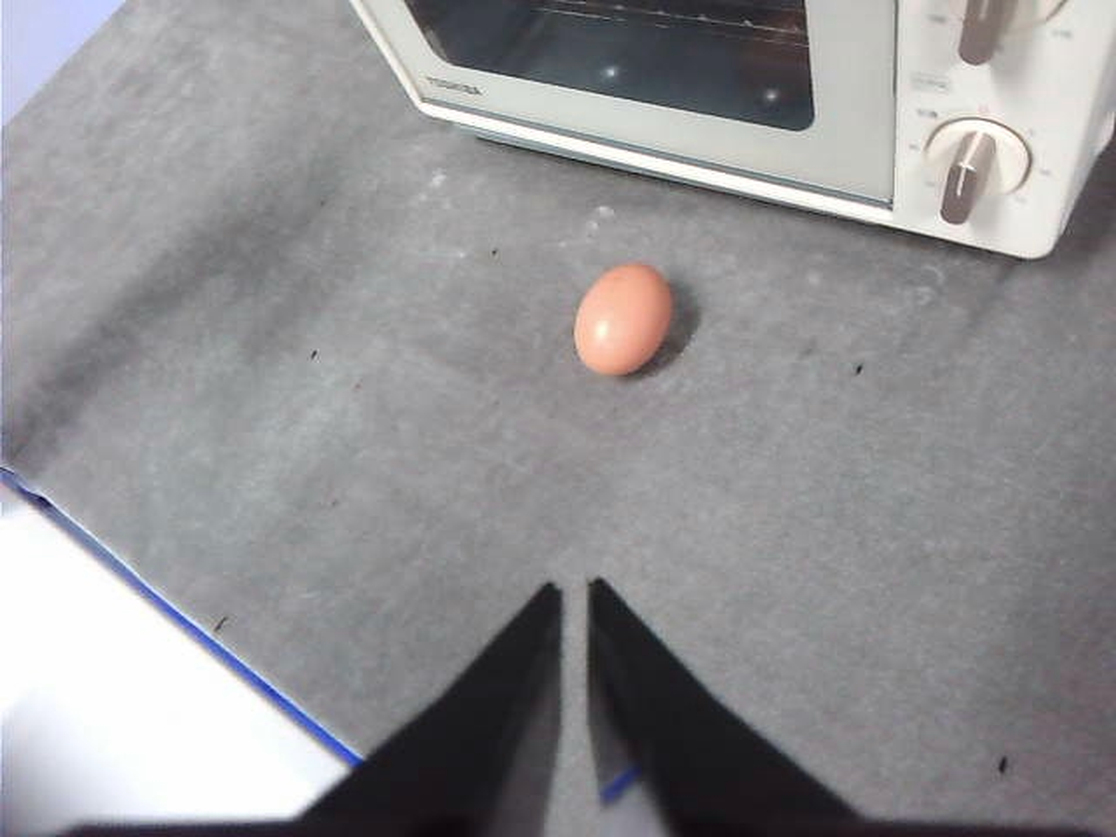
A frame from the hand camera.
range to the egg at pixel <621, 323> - 36.6 cm.
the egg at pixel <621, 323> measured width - 4.4 cm.
